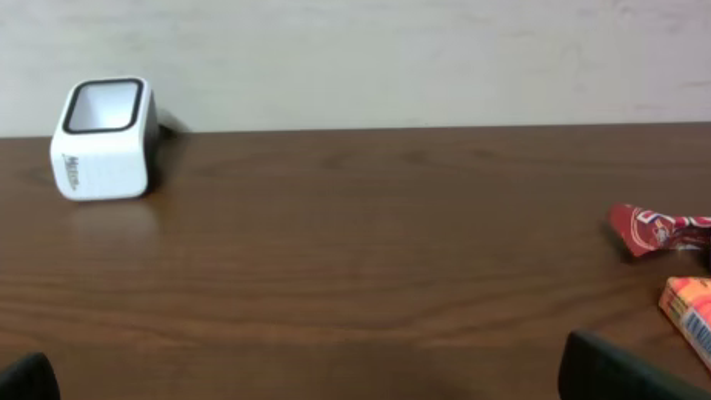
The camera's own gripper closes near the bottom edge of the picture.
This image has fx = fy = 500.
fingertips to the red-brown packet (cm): 37
